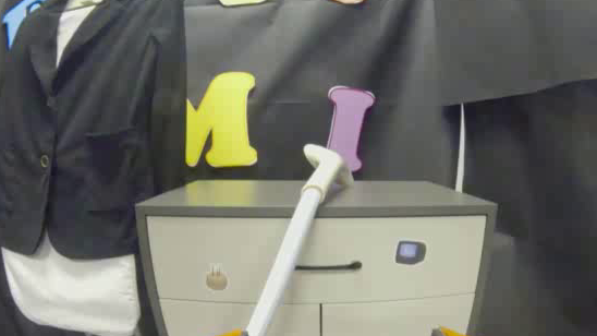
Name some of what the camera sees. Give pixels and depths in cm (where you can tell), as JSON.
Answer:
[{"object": "white shirt", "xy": [72, 294], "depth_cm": 50.2}, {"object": "grey cabinet", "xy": [317, 324], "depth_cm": 48.1}, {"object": "dark jacket", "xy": [86, 128], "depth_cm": 53.3}, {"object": "garment steamer", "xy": [296, 242]}]

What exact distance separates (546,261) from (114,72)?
1.029 meters

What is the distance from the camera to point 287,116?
107.0 cm

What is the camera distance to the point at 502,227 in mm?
830

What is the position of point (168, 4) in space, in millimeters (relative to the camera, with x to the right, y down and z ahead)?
(-274, -380, 602)

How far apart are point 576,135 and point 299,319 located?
69.7 cm

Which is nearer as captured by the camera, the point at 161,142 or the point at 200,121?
the point at 161,142

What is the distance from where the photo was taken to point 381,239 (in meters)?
0.477

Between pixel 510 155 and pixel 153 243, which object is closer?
pixel 153 243

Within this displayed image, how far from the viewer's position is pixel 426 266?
481mm

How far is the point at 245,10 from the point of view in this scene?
1036 mm

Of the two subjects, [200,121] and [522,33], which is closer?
[522,33]

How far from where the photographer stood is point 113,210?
1.796ft

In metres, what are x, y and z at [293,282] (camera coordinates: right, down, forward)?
(-0.010, 0.185, 0.479)

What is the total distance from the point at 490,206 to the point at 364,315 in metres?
0.275

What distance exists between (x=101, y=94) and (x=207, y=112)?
499mm

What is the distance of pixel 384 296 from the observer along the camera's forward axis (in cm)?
48.1

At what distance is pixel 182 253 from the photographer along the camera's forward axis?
0.471 m
